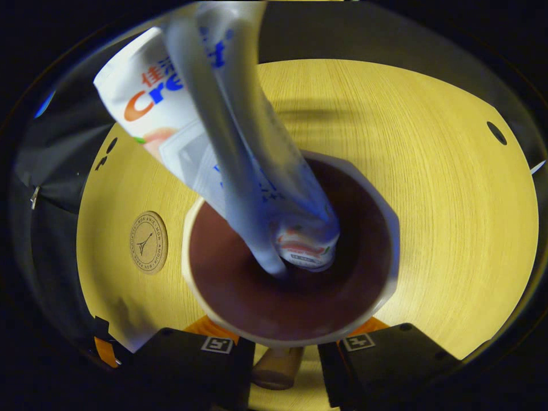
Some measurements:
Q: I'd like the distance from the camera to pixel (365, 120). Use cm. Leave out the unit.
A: 15.7
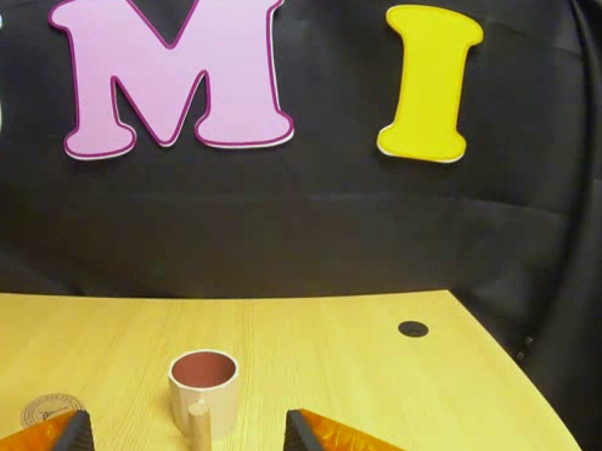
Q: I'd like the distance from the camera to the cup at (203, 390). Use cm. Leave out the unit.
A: 33.9
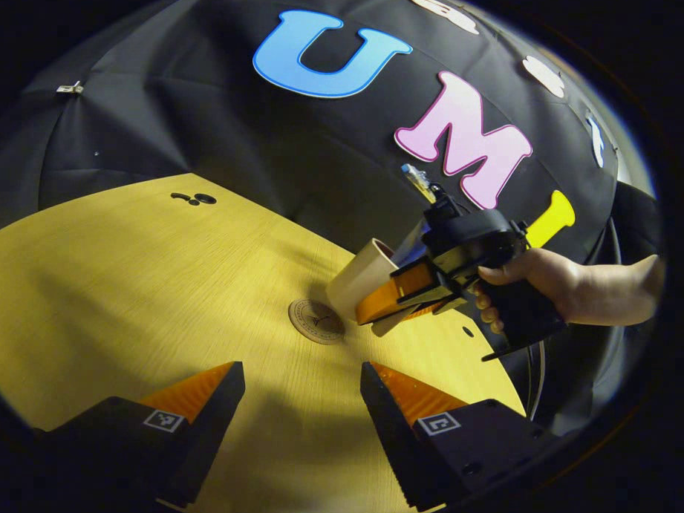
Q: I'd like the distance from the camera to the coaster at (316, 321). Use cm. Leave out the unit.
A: 32.6
